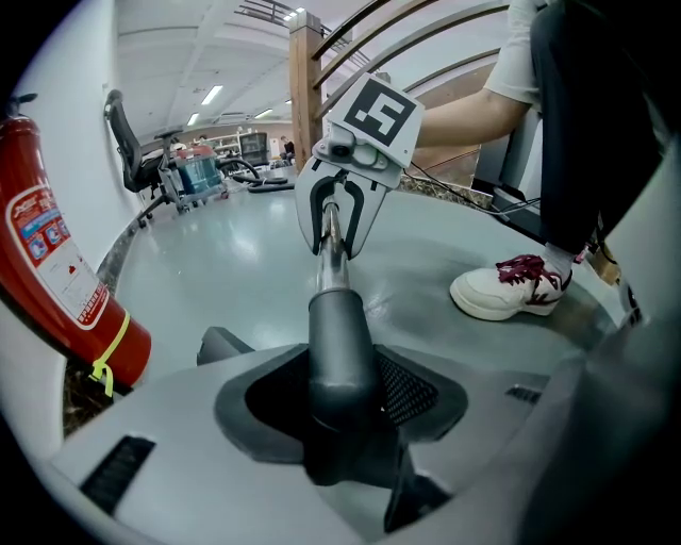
The nozzle at pixel (341,352) is at a depth of 0.08 metres.
Of the two, pixel (209,304) and pixel (315,343), the farther is pixel (209,304).
Of pixel (194,269) and pixel (470,294), the shallower in depth is pixel (470,294).
Looking at pixel (329,153) and pixel (266,345), what sits nearer the lens is pixel (329,153).
Pixel (237,292) is at a depth of 0.29 metres.
The nozzle at pixel (341,352) and pixel (266,345) sit about 0.17 metres from each other.
